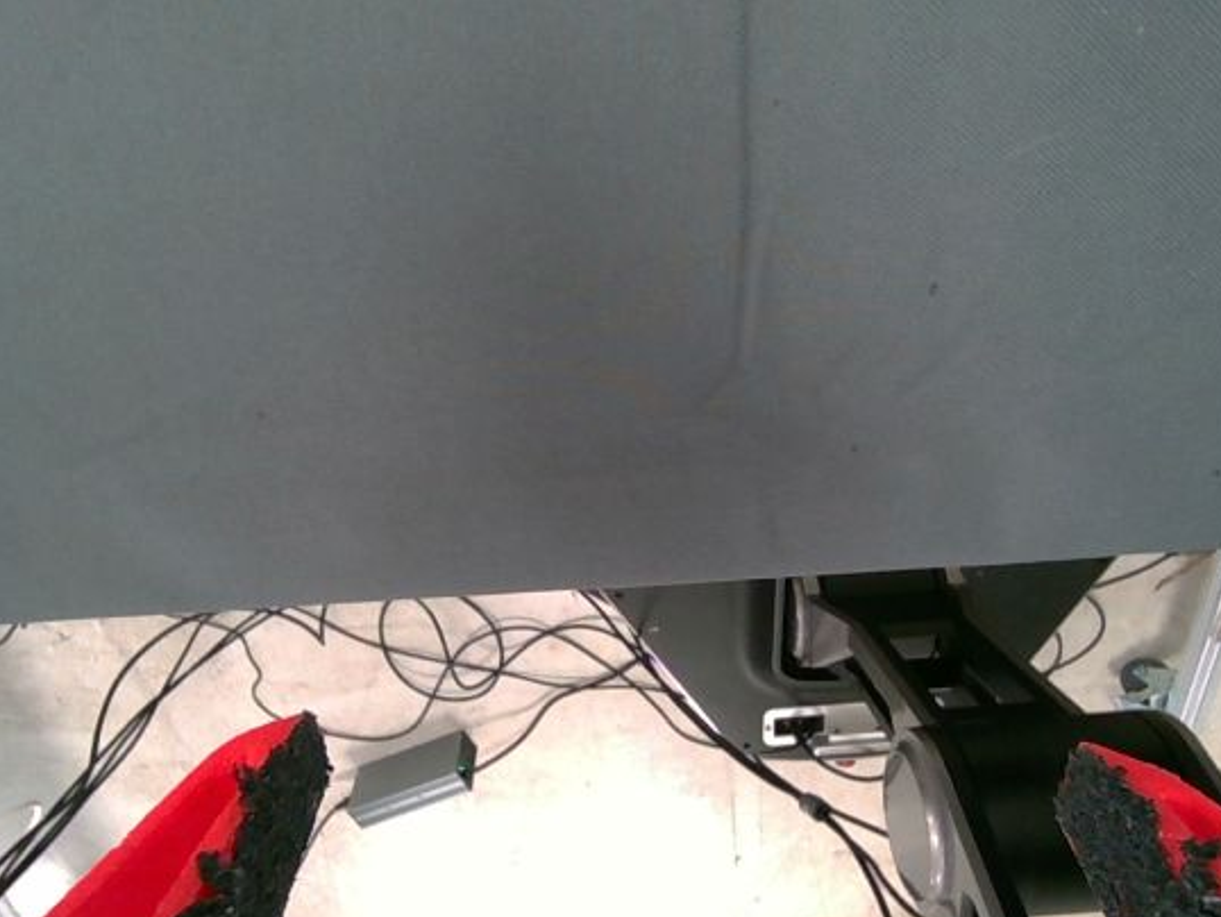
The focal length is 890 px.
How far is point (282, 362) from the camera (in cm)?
22.1
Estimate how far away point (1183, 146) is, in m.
0.202
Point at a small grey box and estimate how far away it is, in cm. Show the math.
Pixel: (430, 770)
Edge pixels: (347, 801), (475, 756)
Apparent size = √((475 - 347)² + (801 - 756)²) = 136 px
Actual size ≈ 22.4 cm
Distance from the camera = focal length × actual size / apparent size = 890 × 22.4 / 136 = 146.6 cm
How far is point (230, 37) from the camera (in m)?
0.183
